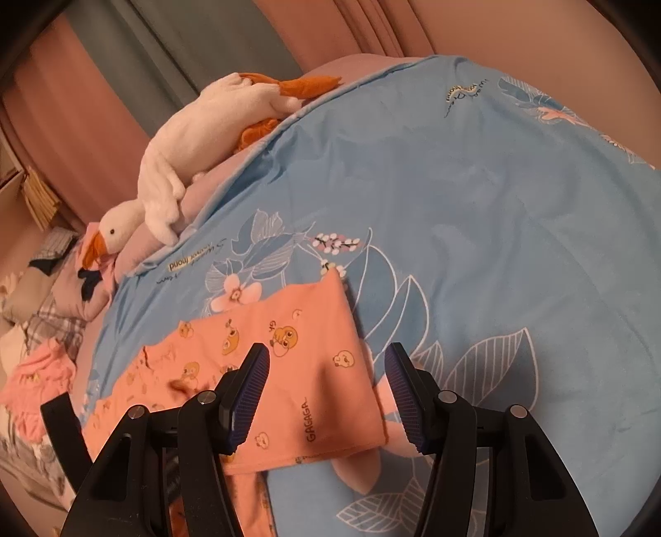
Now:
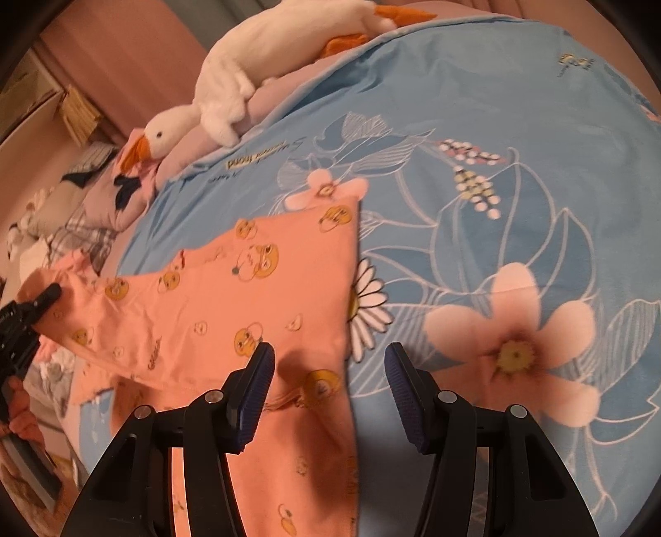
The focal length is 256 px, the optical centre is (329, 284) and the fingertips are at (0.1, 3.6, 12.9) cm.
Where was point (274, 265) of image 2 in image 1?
[204, 362]
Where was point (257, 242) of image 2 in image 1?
[194, 341]
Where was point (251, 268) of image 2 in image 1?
[191, 364]
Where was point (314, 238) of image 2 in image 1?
[227, 338]
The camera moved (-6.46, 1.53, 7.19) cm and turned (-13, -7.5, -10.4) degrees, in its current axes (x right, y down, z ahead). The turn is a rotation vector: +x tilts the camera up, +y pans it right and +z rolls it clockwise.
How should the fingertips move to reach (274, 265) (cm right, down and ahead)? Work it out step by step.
Match in image 1: (204, 362)
Lens distortion: too large to triangulate
Estimated depth ≈ 19.5 cm
Right of the camera = (x - centre x) × depth / focal length = (274 - 329) × 19.5 / 256 = -4.2 cm
Down from the camera = (y - centre y) × depth / focal length = (265 - 284) × 19.5 / 256 = -1.4 cm
Offset = (right, down, depth) - fingertips = (-4.2, -1.4, 19.5) - (0.1, 3.6, 12.9) = (-4.3, -5.0, 6.6) cm
Would closing now pinch that exact spot? no
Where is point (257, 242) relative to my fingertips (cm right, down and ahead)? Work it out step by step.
Match in image 1: (194, 341)
Lens distortion: too large to triangulate
Estimated depth ≈ 22.4 cm
Right of the camera ≈ -6.6 cm
Down from the camera ≈ -3.8 cm
Offset = (right, down, depth) - fingertips = (-6.6, -3.8, 22.4) - (0.1, 3.6, 12.9) = (-6.7, -7.4, 9.5) cm
Would closing now pinch that exact spot? no
